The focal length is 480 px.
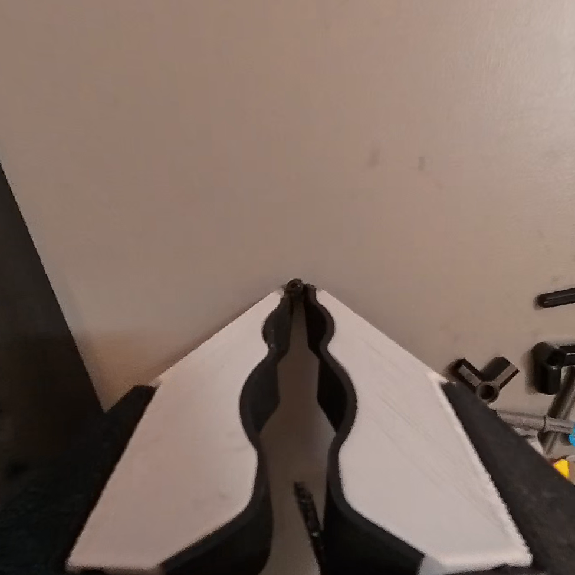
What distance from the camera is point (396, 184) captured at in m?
0.150

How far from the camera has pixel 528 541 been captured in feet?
0.200

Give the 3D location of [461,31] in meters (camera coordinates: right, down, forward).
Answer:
(0.050, -0.071, 0.143)

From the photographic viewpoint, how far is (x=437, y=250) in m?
0.151

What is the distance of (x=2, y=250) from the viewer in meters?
0.155

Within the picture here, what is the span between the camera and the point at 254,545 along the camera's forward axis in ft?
0.226

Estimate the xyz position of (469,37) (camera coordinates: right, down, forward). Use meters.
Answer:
(0.052, -0.070, 0.142)

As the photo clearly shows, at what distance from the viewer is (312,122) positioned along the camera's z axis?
0.494 feet

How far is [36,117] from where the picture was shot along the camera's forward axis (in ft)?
0.525

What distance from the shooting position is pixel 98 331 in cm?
16.7

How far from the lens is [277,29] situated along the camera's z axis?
148 millimetres
